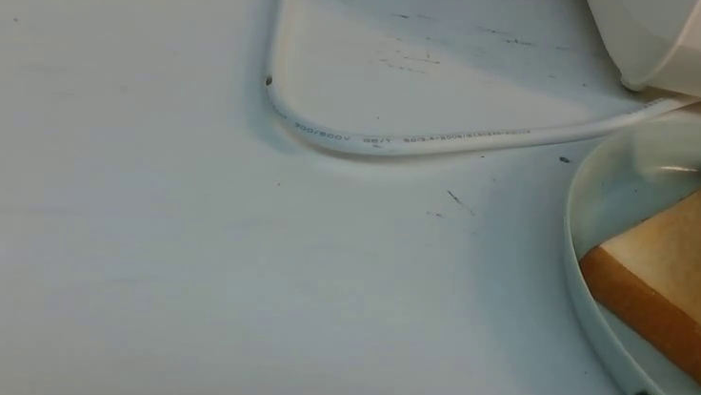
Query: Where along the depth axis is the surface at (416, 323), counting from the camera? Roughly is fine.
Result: around 0.27 meters
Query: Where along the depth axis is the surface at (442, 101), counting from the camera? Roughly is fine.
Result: around 0.37 meters
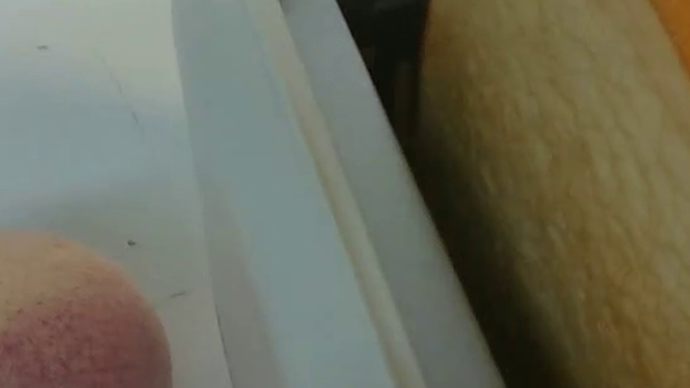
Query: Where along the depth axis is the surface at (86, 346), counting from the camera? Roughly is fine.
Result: around 0.28 meters
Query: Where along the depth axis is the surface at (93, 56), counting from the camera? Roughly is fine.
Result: around 0.43 meters
